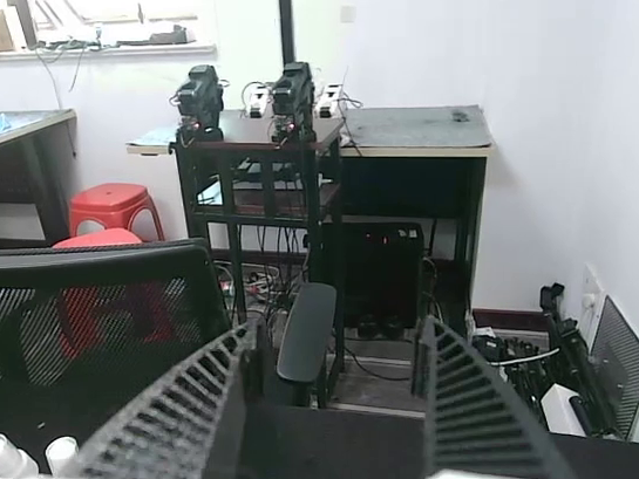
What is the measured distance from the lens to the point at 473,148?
52.33 inches

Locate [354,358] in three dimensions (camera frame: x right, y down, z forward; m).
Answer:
(0.109, 0.370, 1.644)

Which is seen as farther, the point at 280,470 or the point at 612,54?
the point at 612,54

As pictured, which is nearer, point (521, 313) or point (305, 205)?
point (305, 205)

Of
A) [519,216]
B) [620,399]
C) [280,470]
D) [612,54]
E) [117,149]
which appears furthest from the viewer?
[117,149]

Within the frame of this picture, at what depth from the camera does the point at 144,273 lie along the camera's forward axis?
46.3 centimetres

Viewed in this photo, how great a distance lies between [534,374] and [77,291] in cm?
124.8

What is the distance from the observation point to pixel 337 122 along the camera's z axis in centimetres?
135.0

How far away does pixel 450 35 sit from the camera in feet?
5.226

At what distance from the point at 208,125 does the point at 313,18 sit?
683 mm

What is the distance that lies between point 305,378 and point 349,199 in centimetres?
108.3

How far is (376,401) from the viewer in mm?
1478

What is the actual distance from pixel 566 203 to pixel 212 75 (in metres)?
1.135

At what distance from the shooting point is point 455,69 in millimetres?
1628

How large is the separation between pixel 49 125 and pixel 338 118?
51.66 inches

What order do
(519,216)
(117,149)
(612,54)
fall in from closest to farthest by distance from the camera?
(612,54) → (519,216) → (117,149)

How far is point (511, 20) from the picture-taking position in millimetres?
1516

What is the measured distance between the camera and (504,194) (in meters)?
1.705

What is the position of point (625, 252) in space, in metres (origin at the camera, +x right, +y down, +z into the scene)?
(0.701, 0.029, 1.240)

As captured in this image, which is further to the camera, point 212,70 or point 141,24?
point 141,24

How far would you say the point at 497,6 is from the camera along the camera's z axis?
1.508 m

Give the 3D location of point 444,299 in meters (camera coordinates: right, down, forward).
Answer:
(0.444, 0.212, 1.892)

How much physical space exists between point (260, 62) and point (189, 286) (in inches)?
57.60
